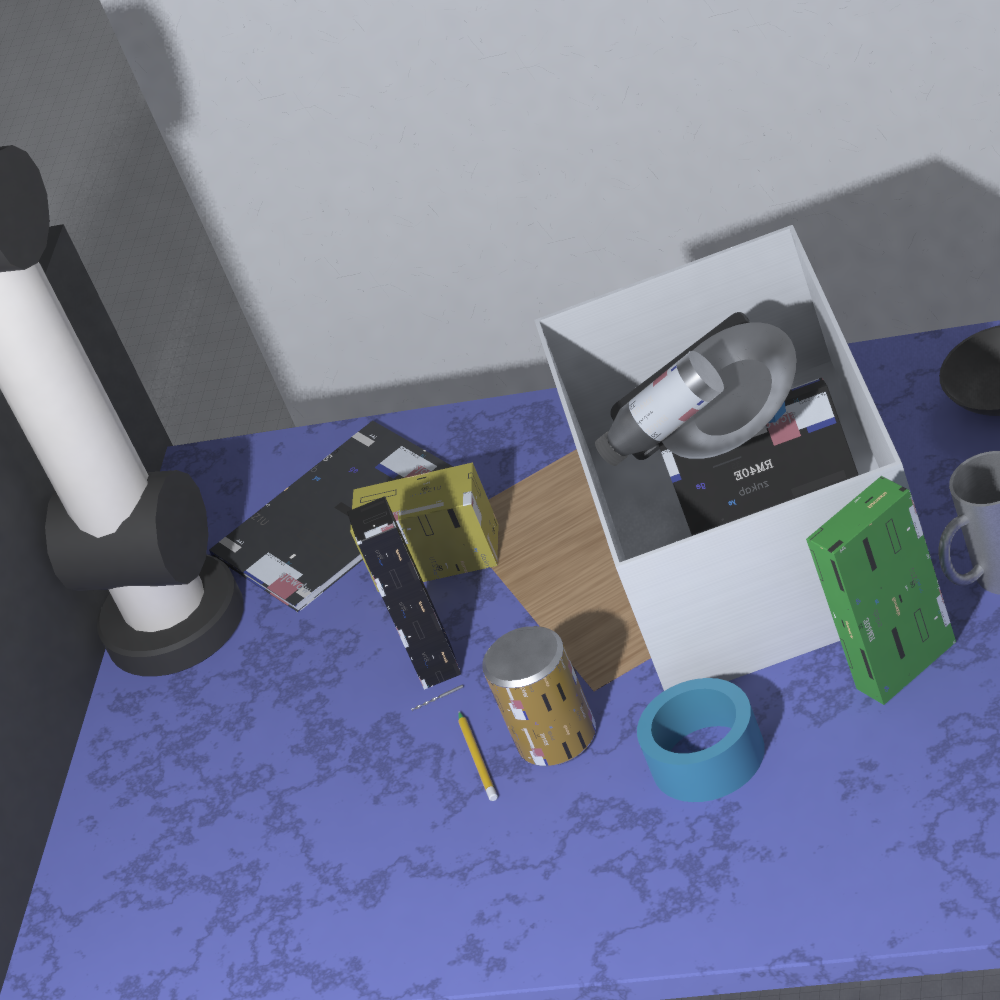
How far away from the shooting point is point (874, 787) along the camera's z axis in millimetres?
2782

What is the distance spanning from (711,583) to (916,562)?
18.0 centimetres

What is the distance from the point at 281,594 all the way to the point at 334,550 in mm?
70

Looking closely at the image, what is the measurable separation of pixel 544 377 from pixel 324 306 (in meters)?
0.264

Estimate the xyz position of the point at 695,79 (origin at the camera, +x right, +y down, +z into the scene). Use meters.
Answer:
(0.205, -0.441, 3.454)

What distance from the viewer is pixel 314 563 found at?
3214mm

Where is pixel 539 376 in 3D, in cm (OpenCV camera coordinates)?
(4.5, -14.1, 376.5)

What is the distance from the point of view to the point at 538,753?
2.906m

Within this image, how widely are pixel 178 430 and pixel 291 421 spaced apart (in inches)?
7.12

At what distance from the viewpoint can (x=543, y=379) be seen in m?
3.767

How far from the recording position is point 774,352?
3011 mm

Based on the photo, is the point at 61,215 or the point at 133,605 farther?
the point at 61,215

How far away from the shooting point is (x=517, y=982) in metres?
2.743

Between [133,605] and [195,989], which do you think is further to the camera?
[133,605]

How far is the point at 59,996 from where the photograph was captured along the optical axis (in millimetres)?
2895

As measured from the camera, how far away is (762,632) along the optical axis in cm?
290.2
